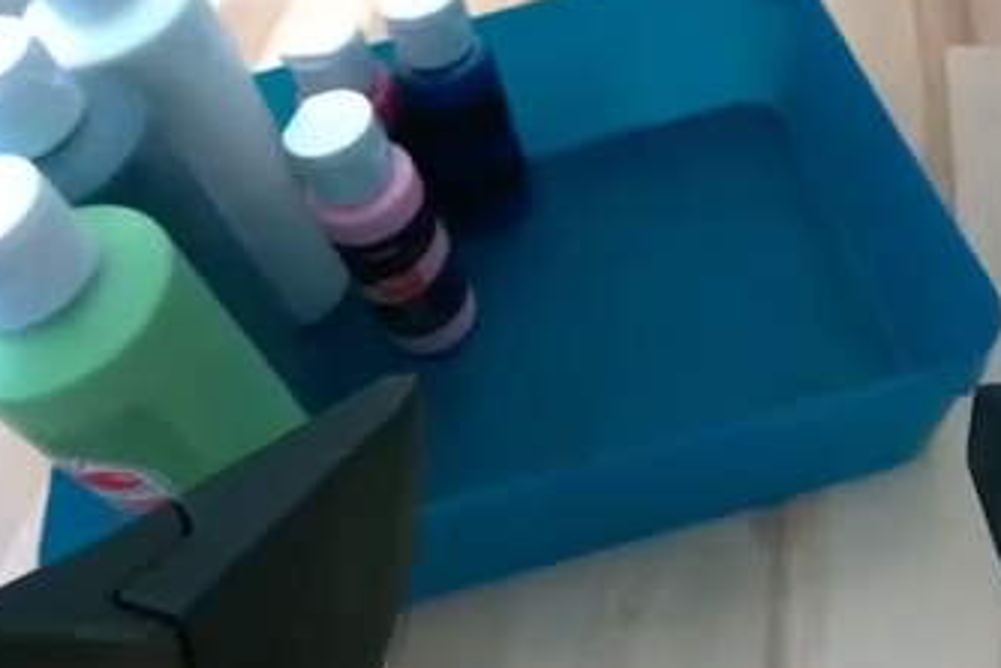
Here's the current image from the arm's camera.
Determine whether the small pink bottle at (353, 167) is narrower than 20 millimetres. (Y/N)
N

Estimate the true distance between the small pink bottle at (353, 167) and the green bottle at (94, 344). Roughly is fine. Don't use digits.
ninety-eight millimetres

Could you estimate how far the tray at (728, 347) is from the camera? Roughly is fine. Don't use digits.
three hundred twenty-nine millimetres

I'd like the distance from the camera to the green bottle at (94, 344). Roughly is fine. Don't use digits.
one hundred eighty-nine millimetres

